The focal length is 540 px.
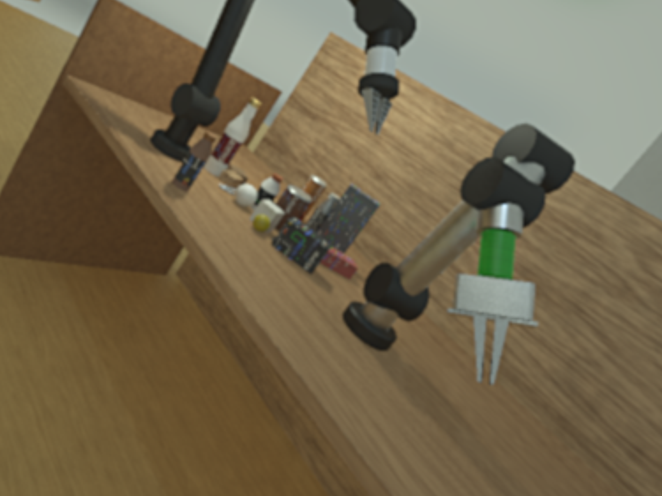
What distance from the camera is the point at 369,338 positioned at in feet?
3.590

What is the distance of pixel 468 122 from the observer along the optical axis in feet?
5.343

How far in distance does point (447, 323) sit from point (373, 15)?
35.84 inches

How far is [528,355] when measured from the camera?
1.478 m

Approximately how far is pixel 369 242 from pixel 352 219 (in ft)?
1.152

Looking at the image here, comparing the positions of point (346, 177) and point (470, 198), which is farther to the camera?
point (346, 177)

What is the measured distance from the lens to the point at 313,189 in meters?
1.523

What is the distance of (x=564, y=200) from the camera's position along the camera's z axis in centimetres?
147.1

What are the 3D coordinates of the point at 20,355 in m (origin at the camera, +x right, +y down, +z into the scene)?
(-0.824, 0.288, 1.355)

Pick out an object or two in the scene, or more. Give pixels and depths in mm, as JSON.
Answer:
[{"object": "bottle", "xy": [232, 140], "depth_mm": 1406}, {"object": "box", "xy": [348, 217], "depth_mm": 1420}]

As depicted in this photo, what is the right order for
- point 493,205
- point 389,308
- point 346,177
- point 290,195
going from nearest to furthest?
point 493,205, point 389,308, point 290,195, point 346,177

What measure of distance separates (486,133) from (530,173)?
71.8cm

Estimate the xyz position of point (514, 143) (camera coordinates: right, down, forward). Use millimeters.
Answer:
(309, -181, 953)

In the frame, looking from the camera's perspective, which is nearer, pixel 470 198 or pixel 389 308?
pixel 470 198

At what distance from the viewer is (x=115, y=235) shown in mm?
1872

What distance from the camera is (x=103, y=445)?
1.314 meters

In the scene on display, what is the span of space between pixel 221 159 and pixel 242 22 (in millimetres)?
364

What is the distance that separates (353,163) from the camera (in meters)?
1.828
